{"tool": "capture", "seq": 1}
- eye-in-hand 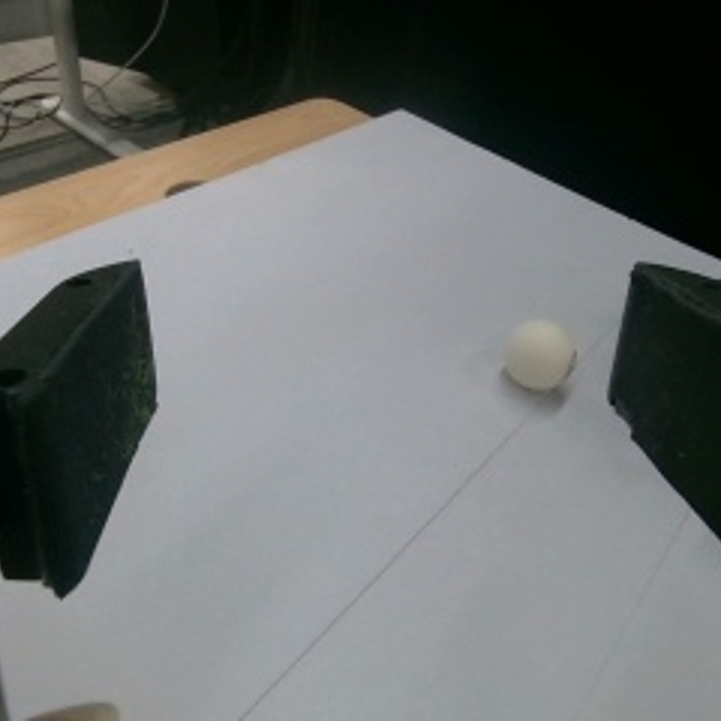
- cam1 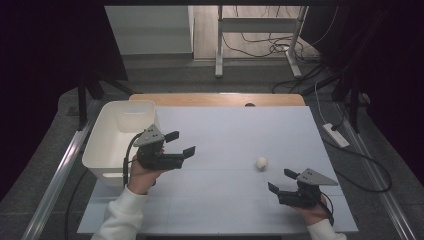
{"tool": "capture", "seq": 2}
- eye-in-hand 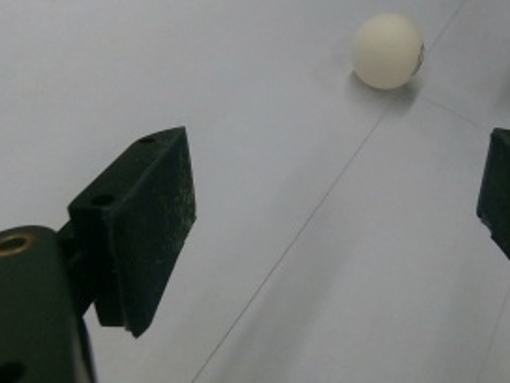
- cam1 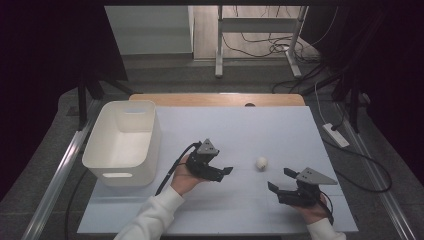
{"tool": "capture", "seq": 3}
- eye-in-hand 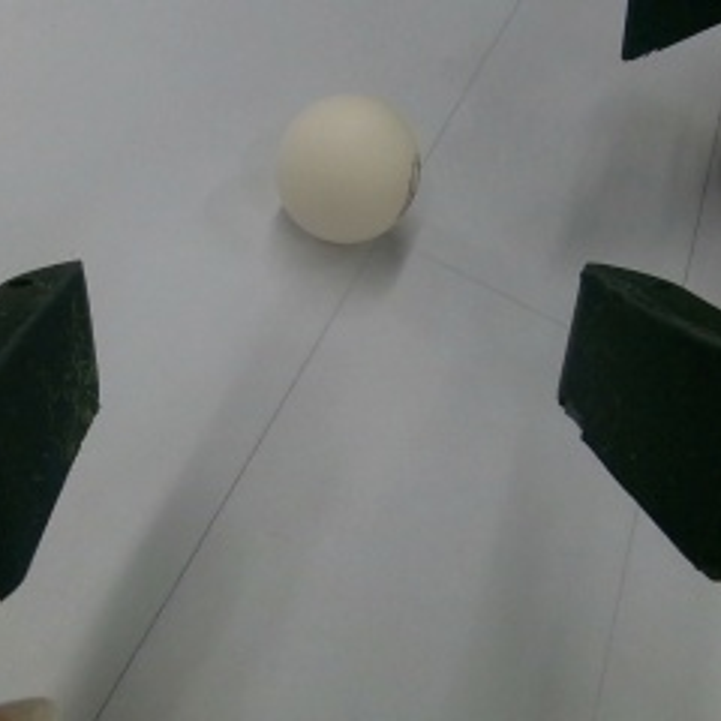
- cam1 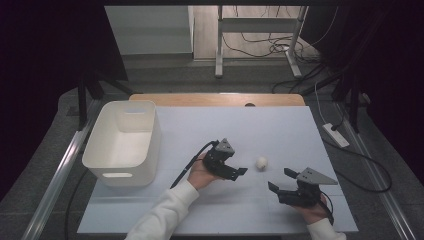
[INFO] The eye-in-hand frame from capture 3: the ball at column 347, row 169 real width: 1.5 in
